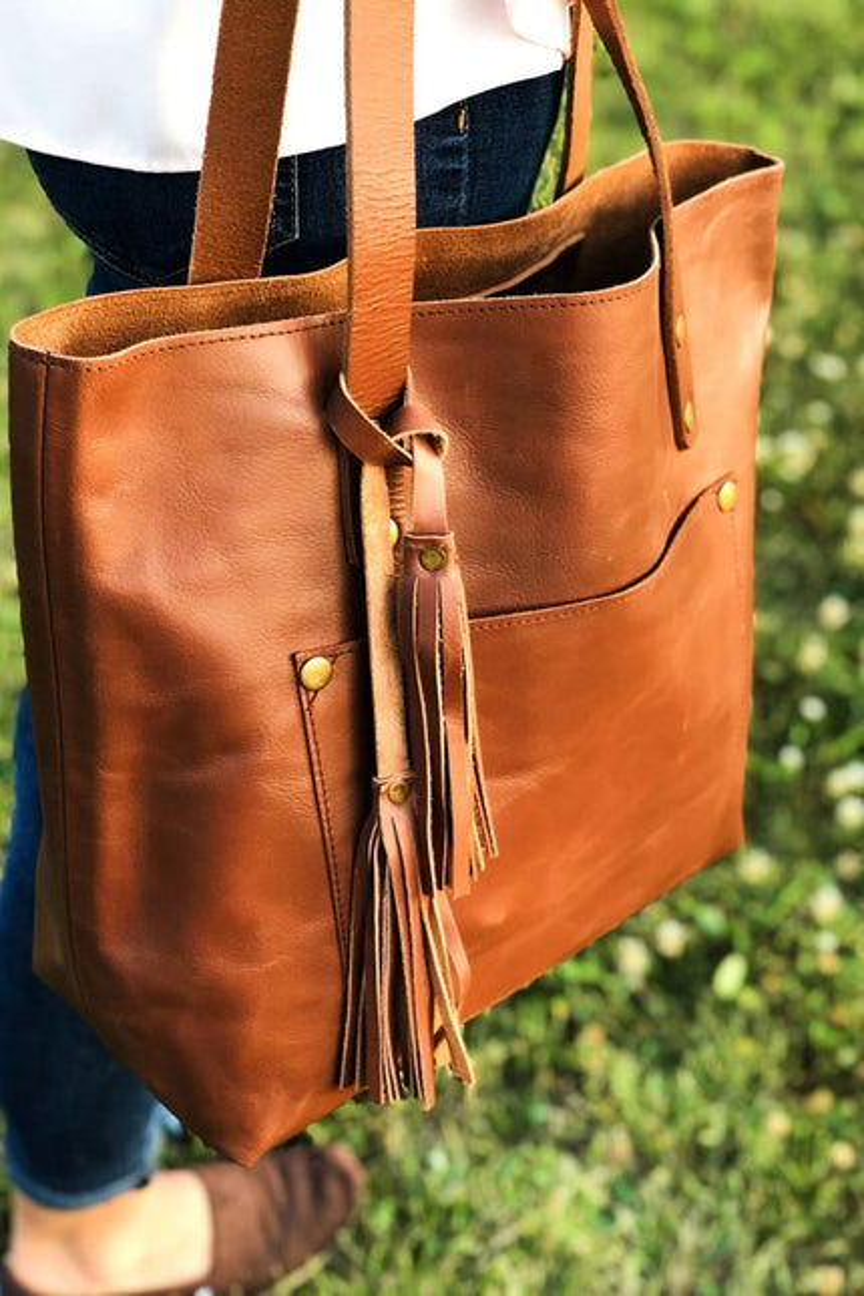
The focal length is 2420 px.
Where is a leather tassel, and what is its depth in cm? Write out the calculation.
Position in the image: (410, 796)
Edge pixels: (410, 410), (410, 1092)
Span in pixels = 1092 - 410 = 682 px
Actual span ≈ 28.8 cm
Distance from the camera = focal length * actual span / span in pixels = 2420 * 28.8 / 682 = 102.2 cm
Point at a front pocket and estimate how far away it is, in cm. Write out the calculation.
Position in the image: (577, 752)
Edge pixels: (340, 941), (746, 591)
Span in pixels = sqrt((746 - 340)^2 + (941 - 591)^2) = 536 px
Actual span ≈ 25.1 cm
Distance from the camera = focal length * actual span / span in pixels = 2420 * 25.1 / 536 = 113.3 cm
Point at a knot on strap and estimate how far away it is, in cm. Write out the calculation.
Position in the image: (362, 430)
Edge pixels: (330, 394), (394, 467)
Span in pixels = sqrt((394 - 330)^2 + (467 - 394)^2) = 97 px
Actual span ≈ 3.9 cm
Distance from the camera = focal length * actual span / span in pixels = 2420 * 3.9 / 97 = 97.3 cm
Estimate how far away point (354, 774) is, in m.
1.028
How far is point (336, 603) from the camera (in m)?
1.001
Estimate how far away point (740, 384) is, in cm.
118.5
